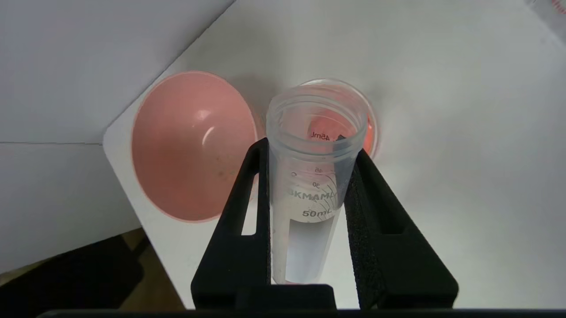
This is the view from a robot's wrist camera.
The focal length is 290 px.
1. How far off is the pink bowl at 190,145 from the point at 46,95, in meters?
My estimate is 0.158 meters.
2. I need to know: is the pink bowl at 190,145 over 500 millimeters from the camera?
No
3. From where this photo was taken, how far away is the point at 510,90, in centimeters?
Approximately 25.4 centimeters.
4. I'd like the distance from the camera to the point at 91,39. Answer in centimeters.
27.8 centimeters or so.
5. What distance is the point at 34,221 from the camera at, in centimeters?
50.5 centimeters.
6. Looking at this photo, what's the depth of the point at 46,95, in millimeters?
It's 304 millimeters away.
